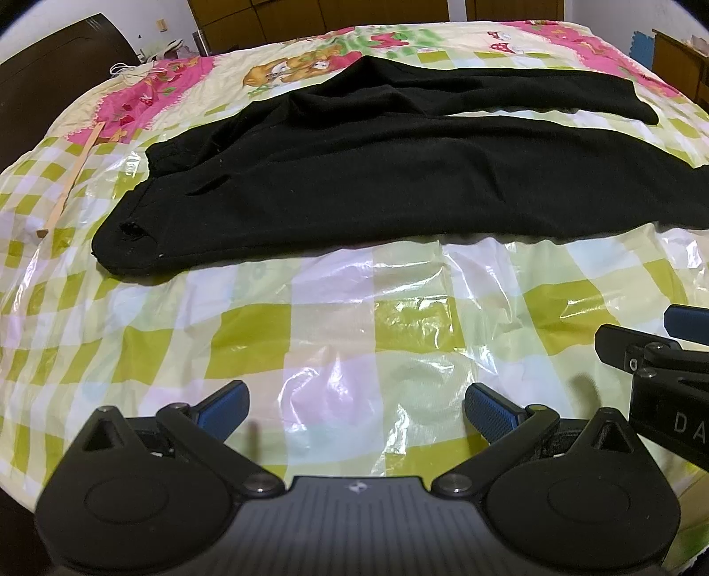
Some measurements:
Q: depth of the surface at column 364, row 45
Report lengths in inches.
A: About 24.1 inches.
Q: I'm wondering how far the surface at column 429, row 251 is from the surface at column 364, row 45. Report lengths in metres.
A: About 0.696 metres.
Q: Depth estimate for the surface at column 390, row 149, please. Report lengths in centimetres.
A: About 31.3 centimetres.
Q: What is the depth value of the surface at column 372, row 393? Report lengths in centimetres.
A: About 18.0 centimetres.
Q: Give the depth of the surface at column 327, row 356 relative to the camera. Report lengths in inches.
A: About 7.9 inches.
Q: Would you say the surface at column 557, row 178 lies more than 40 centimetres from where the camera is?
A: Nope.
